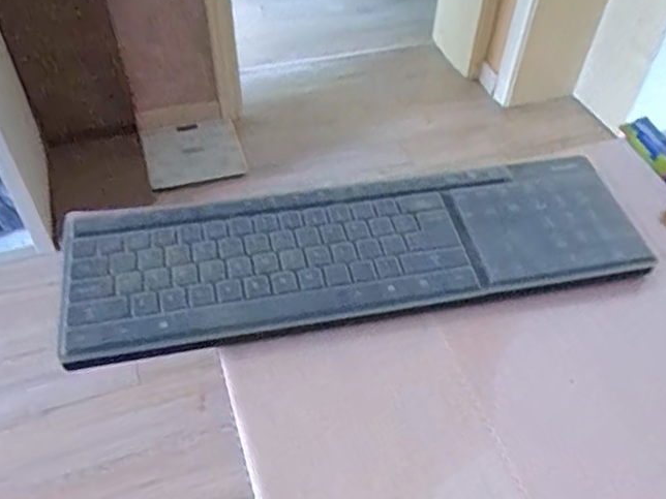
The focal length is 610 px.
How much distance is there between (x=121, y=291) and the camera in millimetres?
419

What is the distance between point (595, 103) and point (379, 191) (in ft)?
5.625

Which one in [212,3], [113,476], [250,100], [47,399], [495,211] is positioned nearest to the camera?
[495,211]

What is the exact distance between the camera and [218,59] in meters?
1.567

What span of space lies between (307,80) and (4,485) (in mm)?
1464

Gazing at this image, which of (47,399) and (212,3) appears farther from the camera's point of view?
(212,3)

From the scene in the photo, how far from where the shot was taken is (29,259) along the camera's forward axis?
1.487m

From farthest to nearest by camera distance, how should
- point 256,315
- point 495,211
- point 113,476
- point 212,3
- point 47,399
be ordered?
point 212,3
point 47,399
point 113,476
point 495,211
point 256,315

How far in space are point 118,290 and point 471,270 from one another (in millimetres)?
249

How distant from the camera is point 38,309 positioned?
1.420 m

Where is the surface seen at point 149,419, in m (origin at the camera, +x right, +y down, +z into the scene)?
(-0.366, 0.340, 1.208)

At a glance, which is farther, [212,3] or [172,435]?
[212,3]

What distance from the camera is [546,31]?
1743 mm

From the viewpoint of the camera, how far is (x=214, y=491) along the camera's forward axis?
1103mm

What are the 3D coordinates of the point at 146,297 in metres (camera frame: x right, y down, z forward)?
(-0.128, 0.033, 0.417)

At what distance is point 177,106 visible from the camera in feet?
6.449

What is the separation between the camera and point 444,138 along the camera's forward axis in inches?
77.03

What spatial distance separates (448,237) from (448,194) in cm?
4.8

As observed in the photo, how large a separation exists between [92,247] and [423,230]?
0.803ft

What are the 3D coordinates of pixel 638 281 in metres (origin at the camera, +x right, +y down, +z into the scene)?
(0.234, 0.025, 0.461)

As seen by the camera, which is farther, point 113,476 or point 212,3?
point 212,3

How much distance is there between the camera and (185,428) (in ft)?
3.891
